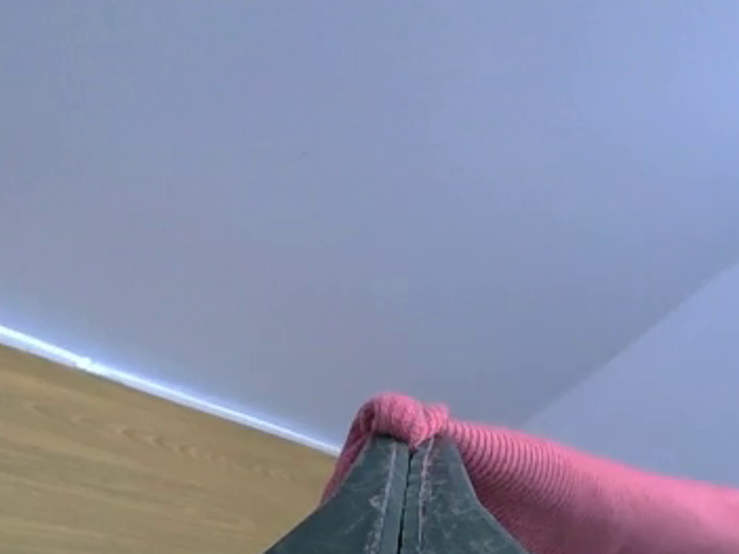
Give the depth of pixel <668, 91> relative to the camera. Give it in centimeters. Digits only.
78.5

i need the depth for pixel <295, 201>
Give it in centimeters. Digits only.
80.1

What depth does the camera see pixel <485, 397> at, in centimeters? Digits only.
109.0

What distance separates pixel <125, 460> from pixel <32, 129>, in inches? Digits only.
12.3

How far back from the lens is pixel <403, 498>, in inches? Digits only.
4.1

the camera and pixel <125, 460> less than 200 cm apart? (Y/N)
Y

